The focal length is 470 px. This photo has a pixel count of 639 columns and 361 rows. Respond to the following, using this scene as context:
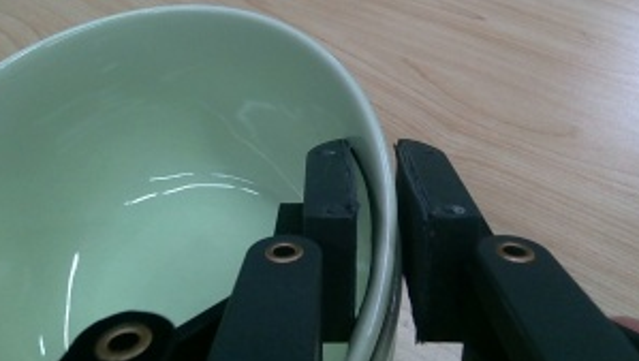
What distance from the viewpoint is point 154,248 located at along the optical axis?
15.5 cm

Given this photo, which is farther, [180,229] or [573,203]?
[573,203]

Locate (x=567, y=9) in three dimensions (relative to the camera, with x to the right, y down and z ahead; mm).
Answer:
(153, -105, 274)

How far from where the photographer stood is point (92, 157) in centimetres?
13.4

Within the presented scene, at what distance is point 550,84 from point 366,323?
218mm

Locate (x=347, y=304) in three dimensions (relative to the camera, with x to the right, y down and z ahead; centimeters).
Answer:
(0.5, 2.0, 7.5)

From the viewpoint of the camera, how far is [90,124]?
127 mm

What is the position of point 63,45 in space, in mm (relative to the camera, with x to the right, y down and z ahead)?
(-61, -32, 109)

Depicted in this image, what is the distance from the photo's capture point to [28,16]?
1.000ft

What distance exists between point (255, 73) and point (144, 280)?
0.08 m

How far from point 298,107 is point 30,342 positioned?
92 mm

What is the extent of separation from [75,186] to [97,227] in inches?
0.65

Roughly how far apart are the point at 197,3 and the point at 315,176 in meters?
0.26

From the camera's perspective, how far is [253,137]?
13.6 cm

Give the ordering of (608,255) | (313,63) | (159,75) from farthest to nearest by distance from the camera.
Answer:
(608,255), (159,75), (313,63)

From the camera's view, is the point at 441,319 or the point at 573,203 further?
the point at 573,203

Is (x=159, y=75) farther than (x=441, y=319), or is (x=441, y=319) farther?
(x=159, y=75)

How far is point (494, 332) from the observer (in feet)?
0.21

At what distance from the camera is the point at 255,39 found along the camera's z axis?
0.358 feet

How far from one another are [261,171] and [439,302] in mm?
83

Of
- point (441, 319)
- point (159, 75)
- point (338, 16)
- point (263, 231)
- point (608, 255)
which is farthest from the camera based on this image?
point (338, 16)

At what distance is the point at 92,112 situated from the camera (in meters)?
0.12

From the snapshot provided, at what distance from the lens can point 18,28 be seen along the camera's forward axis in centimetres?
29.8
